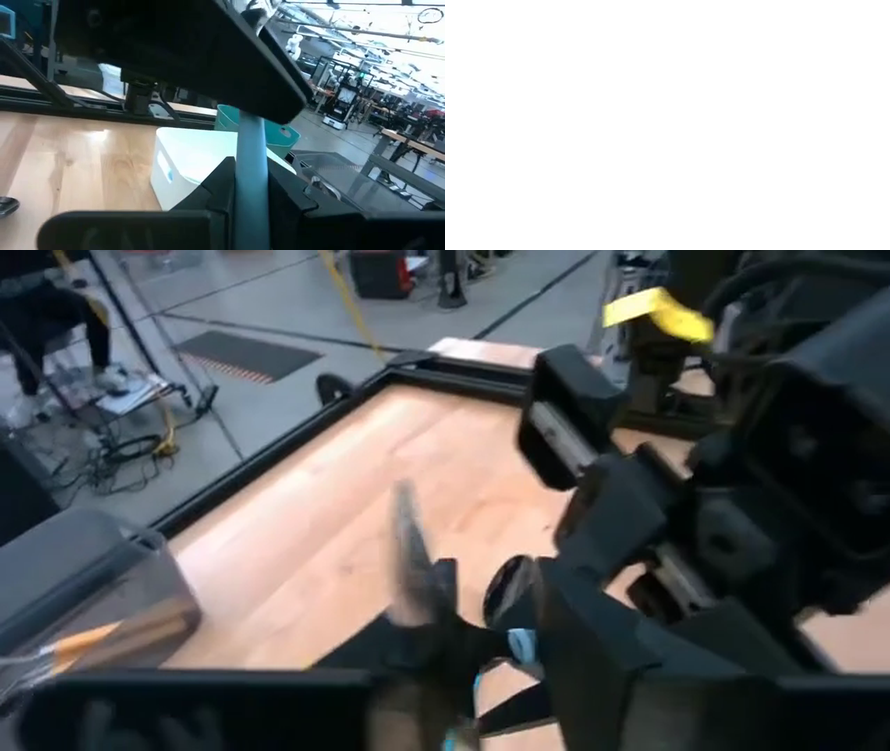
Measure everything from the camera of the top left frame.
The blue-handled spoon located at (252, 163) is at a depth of 8.4 cm.
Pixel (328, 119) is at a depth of 513.9 cm.
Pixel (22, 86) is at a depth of 44.5 cm.
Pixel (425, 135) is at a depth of 237.0 cm.
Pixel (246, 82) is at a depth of 7.5 cm.
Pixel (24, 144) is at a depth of 32.2 cm.
